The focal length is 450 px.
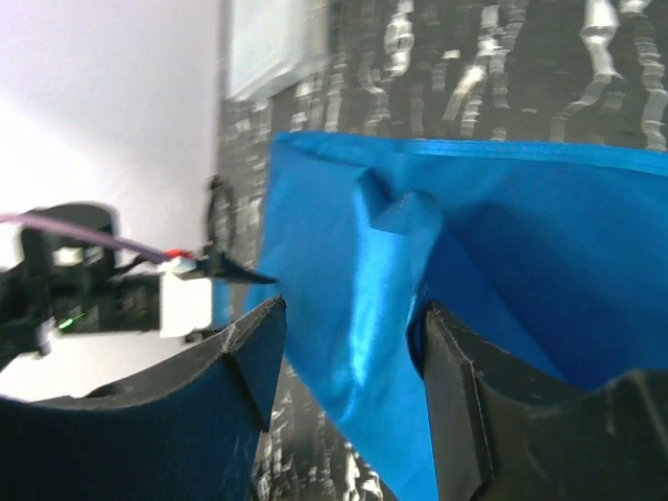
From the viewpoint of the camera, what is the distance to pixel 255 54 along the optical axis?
0.477 m

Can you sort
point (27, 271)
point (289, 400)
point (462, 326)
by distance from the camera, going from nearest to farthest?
point (462, 326) → point (27, 271) → point (289, 400)

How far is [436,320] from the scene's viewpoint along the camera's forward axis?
0.115 metres

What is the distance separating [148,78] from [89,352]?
47.7cm

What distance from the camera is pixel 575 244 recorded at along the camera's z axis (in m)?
0.190

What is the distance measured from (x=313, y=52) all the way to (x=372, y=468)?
35.5 centimetres

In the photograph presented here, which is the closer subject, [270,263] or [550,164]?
[550,164]

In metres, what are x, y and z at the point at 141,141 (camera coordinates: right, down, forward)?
(-0.320, -0.182, 0.787)

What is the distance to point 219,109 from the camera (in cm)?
79.9

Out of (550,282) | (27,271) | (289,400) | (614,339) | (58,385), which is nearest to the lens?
(614,339)

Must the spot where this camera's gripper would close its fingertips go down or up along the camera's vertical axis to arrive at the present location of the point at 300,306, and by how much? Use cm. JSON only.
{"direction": "down", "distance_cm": 3.7}

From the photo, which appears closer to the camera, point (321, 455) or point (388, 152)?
point (388, 152)

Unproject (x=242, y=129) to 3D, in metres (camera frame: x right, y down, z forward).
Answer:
(-0.132, -0.176, 0.676)

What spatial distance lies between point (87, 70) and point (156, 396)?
0.810m

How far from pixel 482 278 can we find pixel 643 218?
87 mm

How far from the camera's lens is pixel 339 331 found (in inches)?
15.28

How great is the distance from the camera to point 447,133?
0.892 feet

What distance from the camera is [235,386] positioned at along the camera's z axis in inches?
3.66

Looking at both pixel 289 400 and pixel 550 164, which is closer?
pixel 550 164

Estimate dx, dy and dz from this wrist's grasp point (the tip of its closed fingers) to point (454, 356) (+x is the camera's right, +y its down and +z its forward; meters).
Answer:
(0.019, 0.002, -0.059)

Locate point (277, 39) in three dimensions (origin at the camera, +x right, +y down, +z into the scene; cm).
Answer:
(-5.1, -19.4, 42.2)

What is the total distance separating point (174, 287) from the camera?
38.3 centimetres

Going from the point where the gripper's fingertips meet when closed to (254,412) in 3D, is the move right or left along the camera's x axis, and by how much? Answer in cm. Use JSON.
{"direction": "left", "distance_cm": 2.4}

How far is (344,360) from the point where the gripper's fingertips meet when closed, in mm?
242

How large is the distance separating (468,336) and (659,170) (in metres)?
0.118

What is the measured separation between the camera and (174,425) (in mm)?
65

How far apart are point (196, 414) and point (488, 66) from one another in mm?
236
